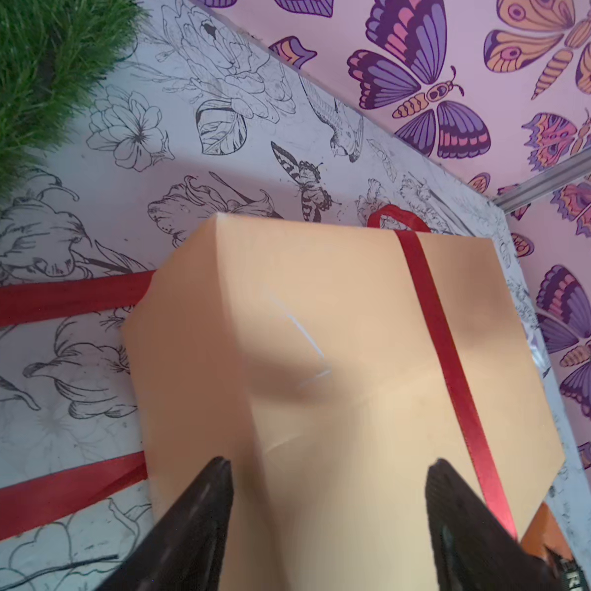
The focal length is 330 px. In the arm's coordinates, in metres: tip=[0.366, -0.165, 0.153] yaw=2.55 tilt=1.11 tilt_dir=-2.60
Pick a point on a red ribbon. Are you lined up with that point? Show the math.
Red ribbon: pixel (3, 306)
Where the gripper would land if lowered vertically: (317, 477)
Offset right in the picture ≈ -0.098 m
Offset up in the picture ≈ 0.073 m
Picture right, in the arm's axes = (cos(yaw), sin(yaw)) = (cos(2.55), sin(2.55)) = (-0.830, 0.558)
Picture up, in the arm's axes = (-sin(yaw), cos(yaw)) = (-0.558, -0.830)
Move = offset right * picture right + offset up * picture up = -0.098 * (-0.830, 0.558) + 0.073 * (-0.558, -0.830) = (0.041, -0.115) m
Target = tip + move = (0.366, -0.165) + (0.041, -0.115) = (0.407, -0.280) m
Distance to move = sqrt(0.041^2 + (-0.115)^2) = 0.122 m
Lined up (within 0.02 m)? 0.122 >= 0.02, so no
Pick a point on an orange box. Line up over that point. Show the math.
Orange box: pixel (544, 531)
Where the gripper would land if lowered vertically: (317, 477)
Offset right in the picture ≈ 0.291 m
Offset up in the picture ≈ -0.042 m
Picture right, in the arm's axes = (cos(yaw), sin(yaw)) = (cos(2.55), sin(2.55)) = (-0.830, 0.558)
Picture up, in the arm's axes = (-sin(yaw), cos(yaw)) = (-0.558, -0.830)
Move = offset right * picture right + offset up * picture up = 0.291 * (-0.830, 0.558) + (-0.042) * (-0.558, -0.830) = (-0.218, 0.197) m
Target = tip + move = (0.366, -0.165) + (-0.218, 0.197) = (0.148, 0.032) m
Distance to move = sqrt((-0.218)^2 + 0.197^2) = 0.294 m
Lined up already (within 0.02 m)? 0.294 >= 0.02, so no
